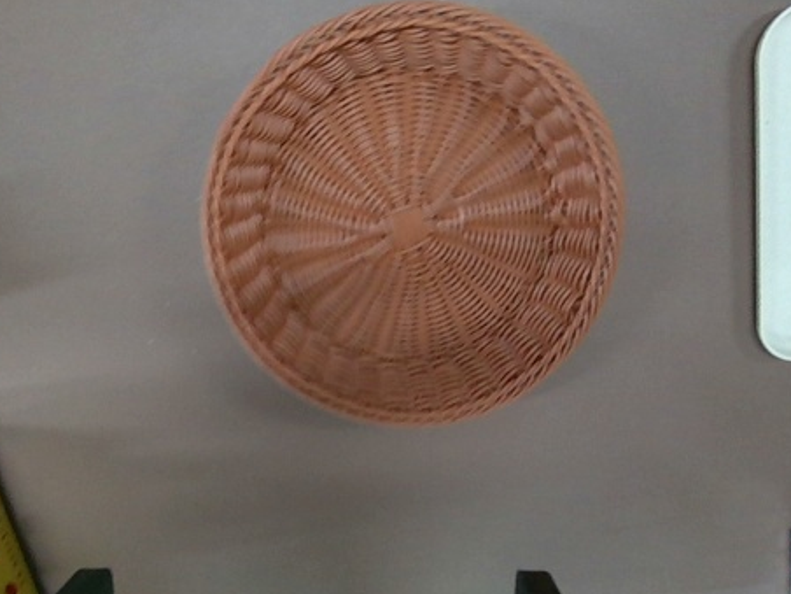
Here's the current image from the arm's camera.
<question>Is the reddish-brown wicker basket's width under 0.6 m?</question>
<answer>yes</answer>
